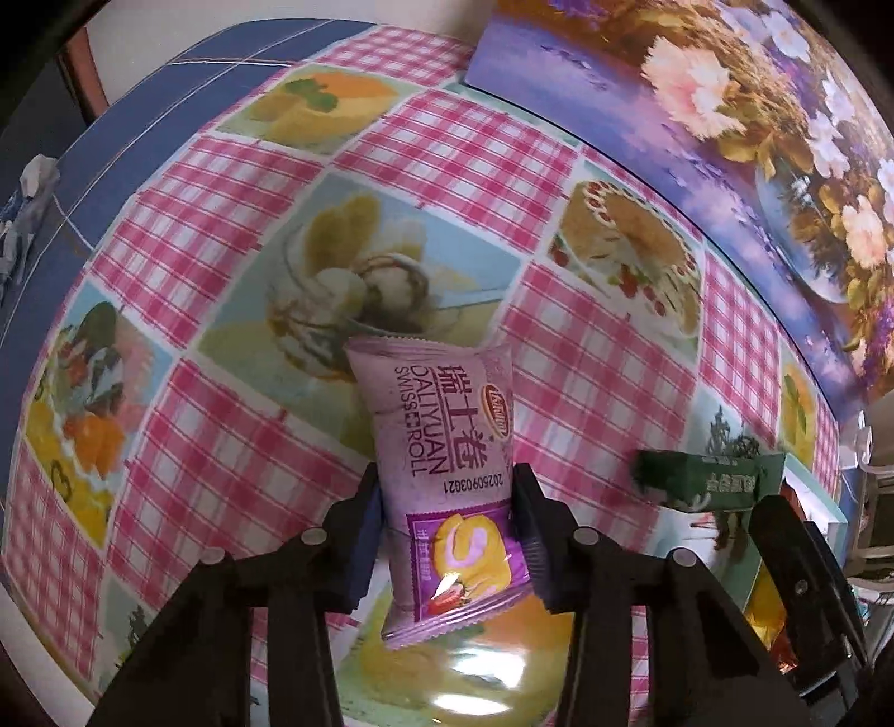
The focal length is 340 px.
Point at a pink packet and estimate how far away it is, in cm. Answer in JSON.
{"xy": [442, 442], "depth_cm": 9.8}
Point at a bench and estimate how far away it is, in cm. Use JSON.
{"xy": [224, 223], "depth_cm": 13.9}
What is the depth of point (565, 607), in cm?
6.3
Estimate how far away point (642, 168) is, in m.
0.19
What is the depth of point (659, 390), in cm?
16.0
